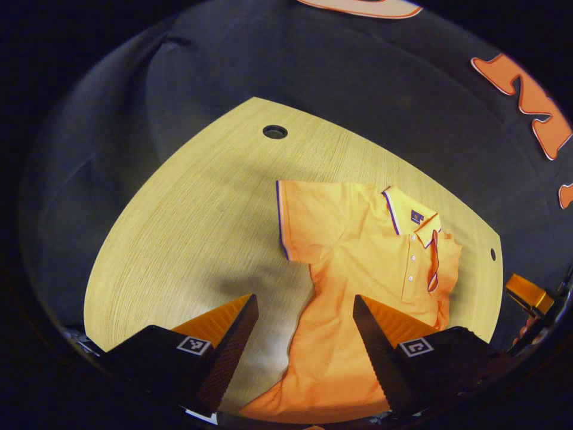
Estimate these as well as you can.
The 3D distance between the wooden table at (193,209) and the orange polo shirt at (364,251) comes to 280 millimetres.
The distance between the lens and pixel (286,153) is 369 millimetres.
Seen from the camera, the wooden table at (193,209) lies at a depth of 265 millimetres.
The distance from pixel (281,341) to pixel (286,153) is 372 millimetres.
The orange polo shirt at (364,251) appears at a camera distance of 287 millimetres.
Measured from the camera, pixel (376,147) is 458 millimetres away.
Measured from the camera, the farther of pixel (281,341) and pixel (396,194) is pixel (396,194).
